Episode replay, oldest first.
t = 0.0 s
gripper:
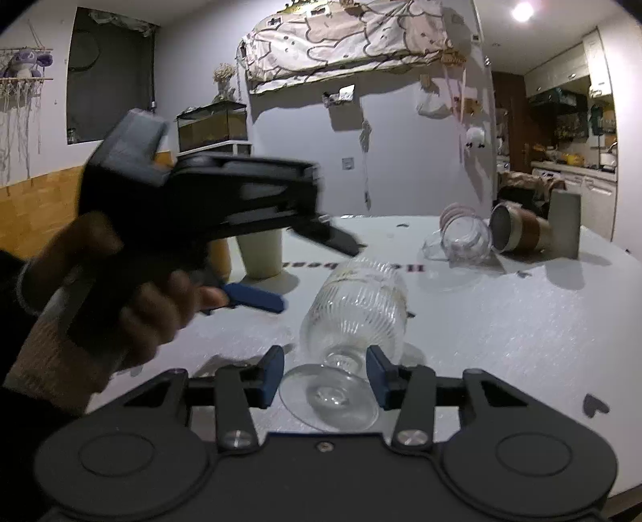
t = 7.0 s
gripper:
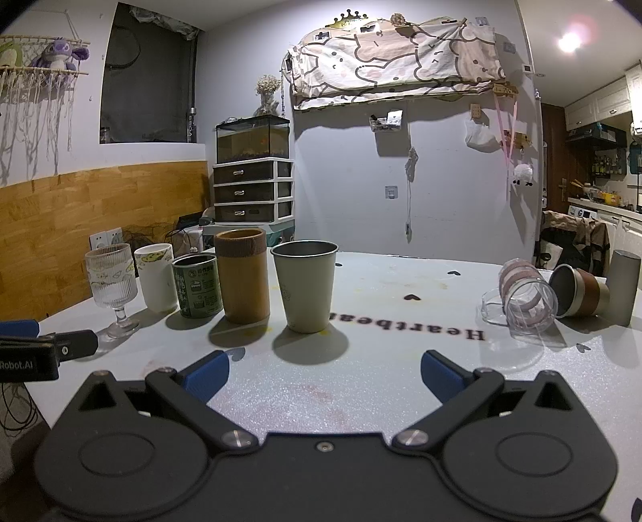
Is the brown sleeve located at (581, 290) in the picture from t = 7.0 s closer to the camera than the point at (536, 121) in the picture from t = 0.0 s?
yes
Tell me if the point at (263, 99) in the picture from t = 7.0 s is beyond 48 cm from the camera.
yes
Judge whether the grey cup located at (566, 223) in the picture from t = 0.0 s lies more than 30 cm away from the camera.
yes
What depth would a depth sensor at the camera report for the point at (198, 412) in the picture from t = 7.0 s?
about 6.2 cm
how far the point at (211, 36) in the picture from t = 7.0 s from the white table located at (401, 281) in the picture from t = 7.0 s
about 182.1 cm
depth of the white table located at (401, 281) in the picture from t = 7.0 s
about 54.3 cm
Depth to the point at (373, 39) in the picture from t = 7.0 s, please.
about 99.2 cm
